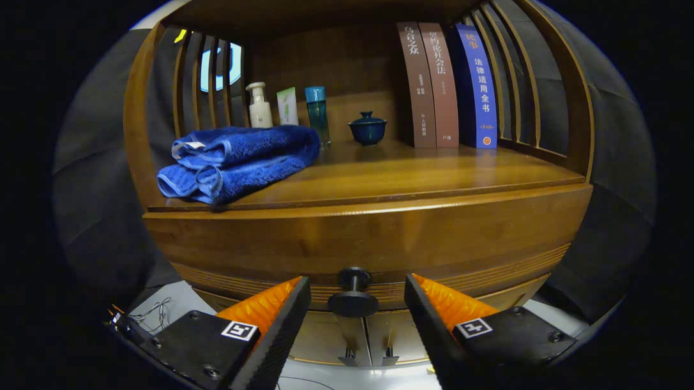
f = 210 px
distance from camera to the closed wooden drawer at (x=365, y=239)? Approximately 6 inches
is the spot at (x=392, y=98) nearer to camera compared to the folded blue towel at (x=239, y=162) No
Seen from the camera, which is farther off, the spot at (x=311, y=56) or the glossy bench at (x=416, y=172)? The spot at (x=311, y=56)
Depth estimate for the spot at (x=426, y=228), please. Approximately 5 inches
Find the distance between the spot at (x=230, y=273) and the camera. Approximately 7 inches
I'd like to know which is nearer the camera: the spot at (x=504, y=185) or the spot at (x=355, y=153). The spot at (x=504, y=185)
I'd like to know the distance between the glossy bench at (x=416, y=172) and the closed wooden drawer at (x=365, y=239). Approximately 4 inches
